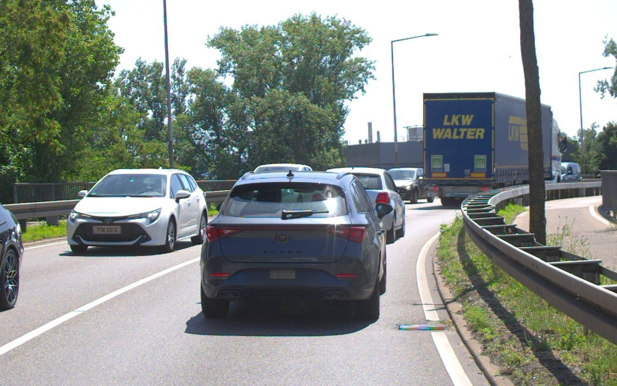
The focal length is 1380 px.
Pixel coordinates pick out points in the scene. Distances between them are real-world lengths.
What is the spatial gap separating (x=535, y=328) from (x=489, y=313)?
936 millimetres

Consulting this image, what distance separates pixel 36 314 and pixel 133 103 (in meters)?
33.4

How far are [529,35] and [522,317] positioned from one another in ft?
19.0

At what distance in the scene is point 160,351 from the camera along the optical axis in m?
11.1

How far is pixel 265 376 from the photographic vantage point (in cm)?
985

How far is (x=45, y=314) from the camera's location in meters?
13.8

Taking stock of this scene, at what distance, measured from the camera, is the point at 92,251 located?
923 inches

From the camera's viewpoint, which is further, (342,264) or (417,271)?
(417,271)

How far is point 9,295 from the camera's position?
47.5ft

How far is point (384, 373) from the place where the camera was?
1003 centimetres

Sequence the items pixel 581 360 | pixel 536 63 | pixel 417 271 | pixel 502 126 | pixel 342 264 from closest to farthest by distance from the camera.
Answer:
pixel 581 360
pixel 342 264
pixel 536 63
pixel 417 271
pixel 502 126

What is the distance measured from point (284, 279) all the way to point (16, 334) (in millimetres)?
2454

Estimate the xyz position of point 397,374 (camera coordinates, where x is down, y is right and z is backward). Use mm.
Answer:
(1297, 638, -9966)

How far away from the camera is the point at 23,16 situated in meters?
33.7

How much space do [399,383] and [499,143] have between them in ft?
127

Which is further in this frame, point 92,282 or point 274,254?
point 92,282

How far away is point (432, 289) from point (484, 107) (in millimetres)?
32195

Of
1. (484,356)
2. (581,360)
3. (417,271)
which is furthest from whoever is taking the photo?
(417,271)

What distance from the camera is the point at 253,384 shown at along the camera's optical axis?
9.52 meters

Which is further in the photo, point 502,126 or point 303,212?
point 502,126

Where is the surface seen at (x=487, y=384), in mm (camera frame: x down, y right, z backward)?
(1306, 1226, -9476)

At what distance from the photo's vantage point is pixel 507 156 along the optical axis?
4790 centimetres

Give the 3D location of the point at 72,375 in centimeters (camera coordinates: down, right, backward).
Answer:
(132, -172, -1001)
